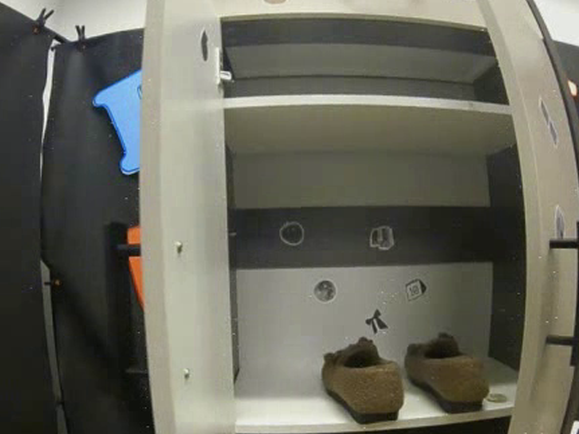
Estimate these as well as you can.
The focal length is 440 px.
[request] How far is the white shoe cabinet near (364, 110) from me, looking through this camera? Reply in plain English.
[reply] Somewhere near 0.554 meters.
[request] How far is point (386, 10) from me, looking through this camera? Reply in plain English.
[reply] Somewhere near 0.552 meters.
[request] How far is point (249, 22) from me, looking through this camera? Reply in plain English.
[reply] Somewhere near 0.567 meters.
